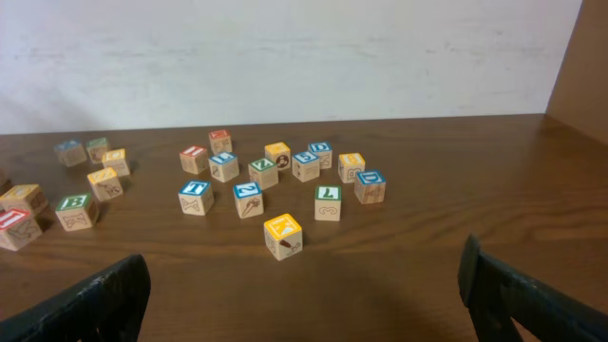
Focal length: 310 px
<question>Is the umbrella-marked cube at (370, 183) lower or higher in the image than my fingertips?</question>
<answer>higher</answer>
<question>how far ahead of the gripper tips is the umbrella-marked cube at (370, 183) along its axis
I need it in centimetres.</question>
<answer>26.5</answer>
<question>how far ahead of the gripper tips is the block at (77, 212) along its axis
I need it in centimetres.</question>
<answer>22.0</answer>
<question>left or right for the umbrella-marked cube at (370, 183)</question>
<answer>right</answer>
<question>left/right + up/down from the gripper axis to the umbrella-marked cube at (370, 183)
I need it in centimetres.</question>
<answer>right: 8.4; down: 10.1</answer>
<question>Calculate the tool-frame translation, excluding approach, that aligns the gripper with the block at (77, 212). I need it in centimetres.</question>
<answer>left: 25.4; down: 11.6</answer>
